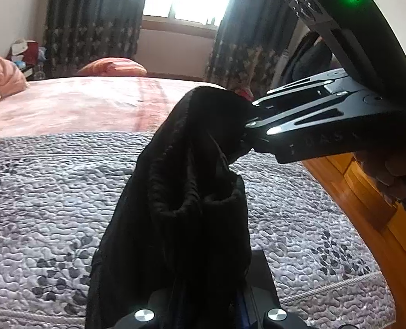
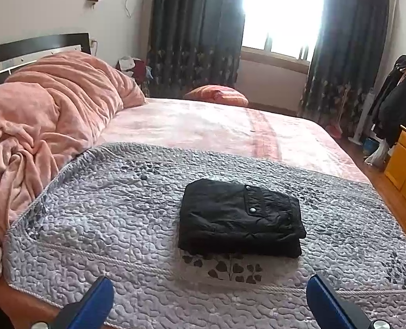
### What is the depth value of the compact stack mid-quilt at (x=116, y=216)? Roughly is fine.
around 63 cm

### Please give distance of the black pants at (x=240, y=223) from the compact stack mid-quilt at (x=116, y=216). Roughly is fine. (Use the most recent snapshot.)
around 34 cm

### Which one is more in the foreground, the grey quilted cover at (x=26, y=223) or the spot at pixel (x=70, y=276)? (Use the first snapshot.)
the spot at pixel (x=70, y=276)

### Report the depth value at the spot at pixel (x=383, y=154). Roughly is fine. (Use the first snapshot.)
around 13 cm

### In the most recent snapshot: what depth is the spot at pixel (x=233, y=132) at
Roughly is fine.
around 131 cm

